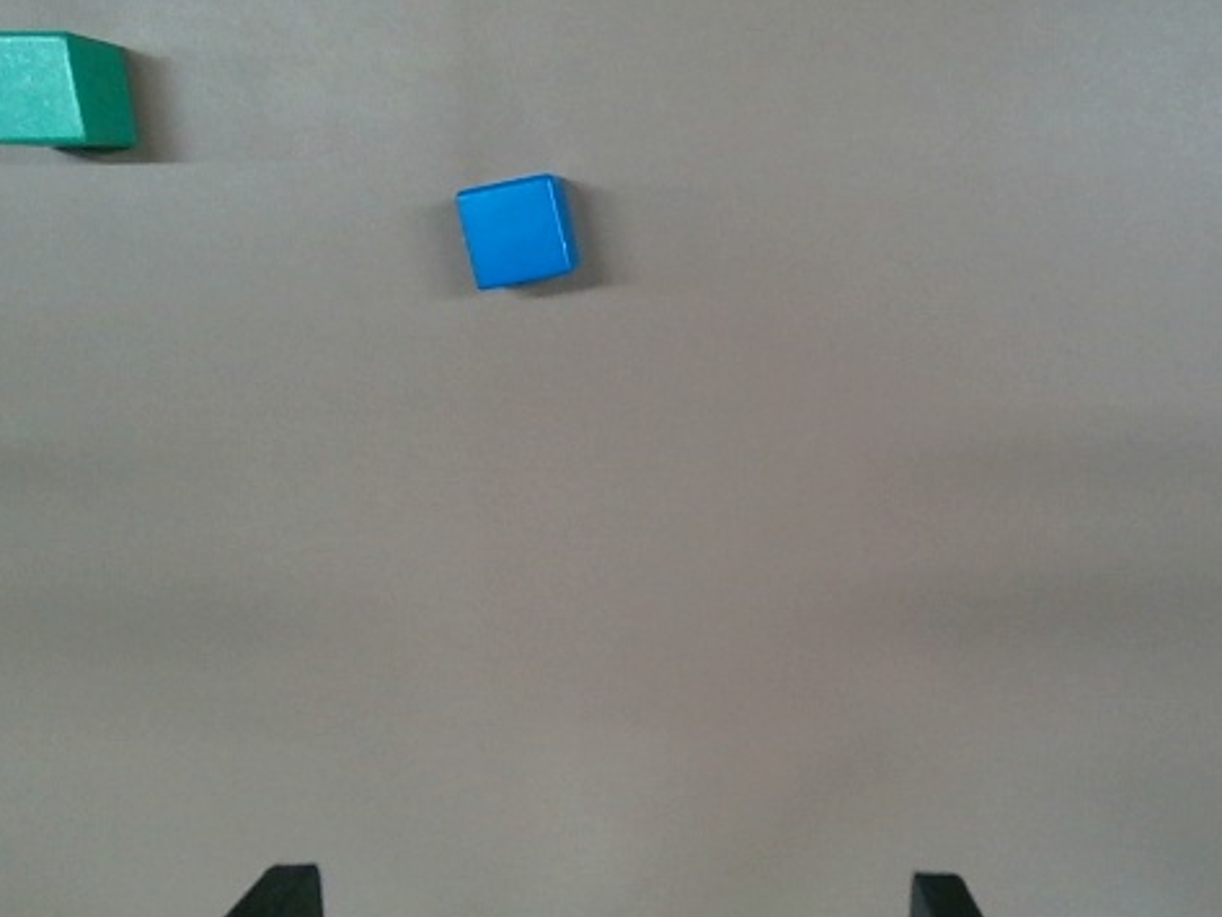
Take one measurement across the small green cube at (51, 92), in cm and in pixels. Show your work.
True size ≈ 5.1 cm
Edge pixels: (51, 32), (51, 145)
Size in the image = 145 - 32 = 113 px
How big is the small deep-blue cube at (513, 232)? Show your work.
True size ≈ 5.4 cm
Edge pixels: (467, 242), (571, 221)
Size in the image = sqrt((571 - 467)^2 + (242 - 221)^2) = 106 px
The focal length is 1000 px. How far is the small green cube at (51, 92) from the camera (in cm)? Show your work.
Distance from the camera = focal length * true size / size in the image = 1000 * 5.1 / 113 = 45.1 cm
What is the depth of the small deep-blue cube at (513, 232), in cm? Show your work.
Distance from the camera = focal length * true size / size in the image = 1000 * 5.4 / 106 = 50.9 cm
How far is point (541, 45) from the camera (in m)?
0.518
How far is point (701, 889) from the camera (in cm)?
68.0
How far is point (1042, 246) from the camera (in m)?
0.552
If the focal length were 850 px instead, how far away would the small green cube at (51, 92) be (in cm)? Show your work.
Distance from the camera = focal length * true size / size in the image = 850 * 5.1 / 113 = 38.4 cm
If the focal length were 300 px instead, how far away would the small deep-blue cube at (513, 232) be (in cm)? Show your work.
Distance from the camera = focal length * true size / size in the image = 300 * 5.4 / 106 = 15.3 cm
